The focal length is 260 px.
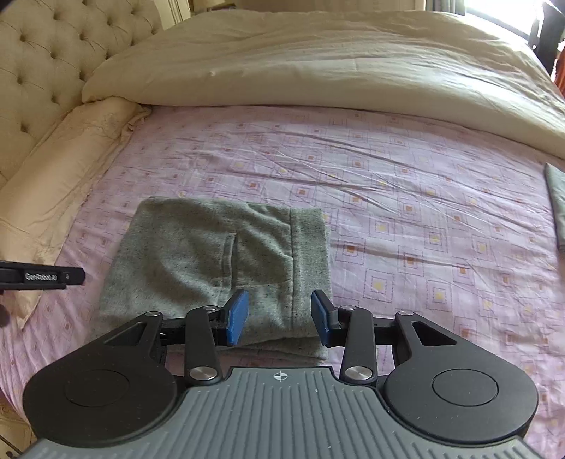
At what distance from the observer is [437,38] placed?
24.37 inches

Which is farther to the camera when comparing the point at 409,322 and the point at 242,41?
the point at 242,41

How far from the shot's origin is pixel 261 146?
476mm

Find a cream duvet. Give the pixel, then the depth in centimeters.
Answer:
(318,67), 51.6 centimeters

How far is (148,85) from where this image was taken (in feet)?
1.864

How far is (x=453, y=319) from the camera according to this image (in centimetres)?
25.4

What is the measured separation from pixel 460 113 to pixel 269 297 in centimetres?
57.0

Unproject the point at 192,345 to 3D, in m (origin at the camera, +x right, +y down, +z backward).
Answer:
(-0.026, 0.032, -0.069)

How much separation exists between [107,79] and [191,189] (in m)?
0.580

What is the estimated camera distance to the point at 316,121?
503 millimetres

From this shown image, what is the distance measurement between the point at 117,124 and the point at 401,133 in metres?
0.712

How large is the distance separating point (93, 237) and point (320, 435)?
0.524m

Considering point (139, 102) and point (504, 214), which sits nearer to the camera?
point (504, 214)

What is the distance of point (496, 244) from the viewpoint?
0.298m

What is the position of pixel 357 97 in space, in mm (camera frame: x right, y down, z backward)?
(171, -303, -495)

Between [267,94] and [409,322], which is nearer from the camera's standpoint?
[409,322]

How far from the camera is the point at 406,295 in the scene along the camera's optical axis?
284 millimetres

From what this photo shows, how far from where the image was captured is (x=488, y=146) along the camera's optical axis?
41.5 centimetres

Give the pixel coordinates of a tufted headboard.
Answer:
(46, 59)
